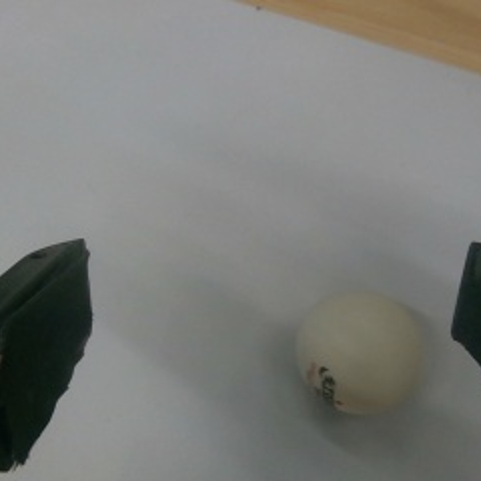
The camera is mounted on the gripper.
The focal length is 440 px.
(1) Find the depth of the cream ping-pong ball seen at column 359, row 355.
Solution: 5.1 in
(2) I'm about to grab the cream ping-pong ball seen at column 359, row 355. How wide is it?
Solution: 1.5 in
